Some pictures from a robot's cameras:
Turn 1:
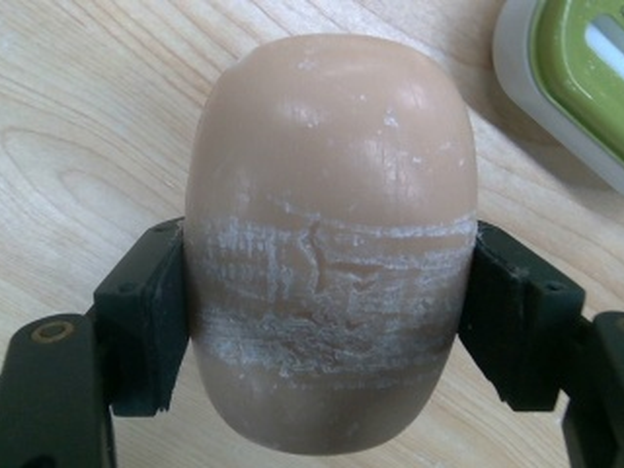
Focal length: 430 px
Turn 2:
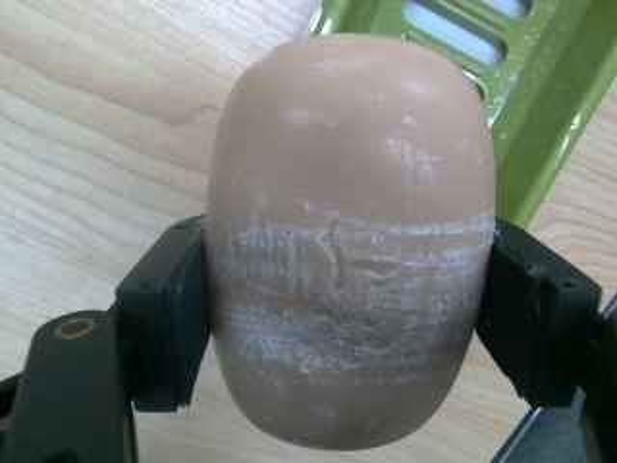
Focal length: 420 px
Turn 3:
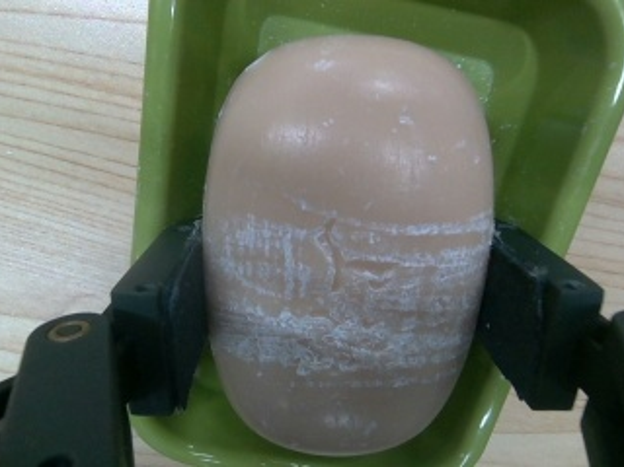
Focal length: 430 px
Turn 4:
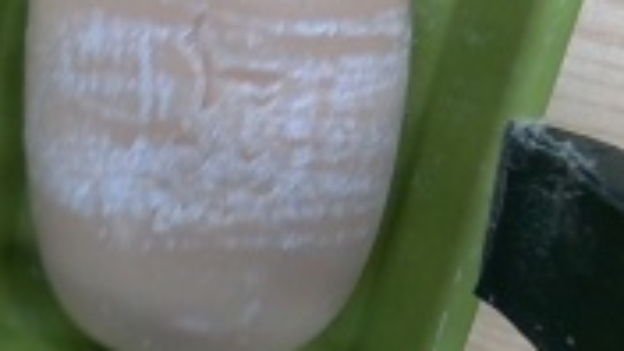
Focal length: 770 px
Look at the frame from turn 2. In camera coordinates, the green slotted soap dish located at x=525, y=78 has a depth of 15.5 centimetres.
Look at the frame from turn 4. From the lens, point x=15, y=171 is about 12.7 centimetres away.
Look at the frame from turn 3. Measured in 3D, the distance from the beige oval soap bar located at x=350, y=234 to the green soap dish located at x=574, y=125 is 5.5 centimetres.
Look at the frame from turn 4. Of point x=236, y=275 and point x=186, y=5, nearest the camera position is point x=186, y=5.
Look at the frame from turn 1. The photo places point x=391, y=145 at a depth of 6.7 centimetres.
